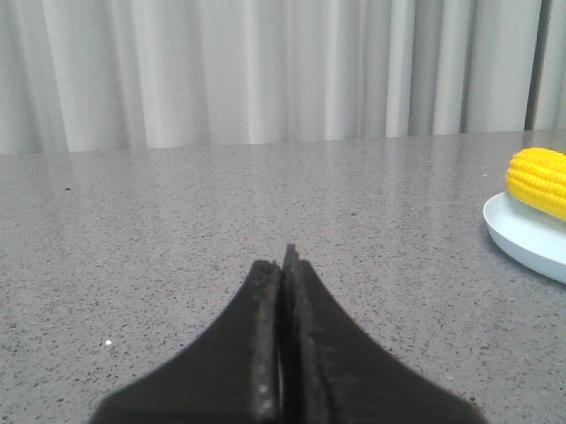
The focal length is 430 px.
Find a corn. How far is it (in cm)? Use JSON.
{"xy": [537, 171], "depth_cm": 37.4}
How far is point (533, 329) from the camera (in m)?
0.25
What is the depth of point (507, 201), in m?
0.41
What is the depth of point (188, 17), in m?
0.68
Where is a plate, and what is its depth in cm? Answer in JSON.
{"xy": [531, 236], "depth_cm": 36.1}
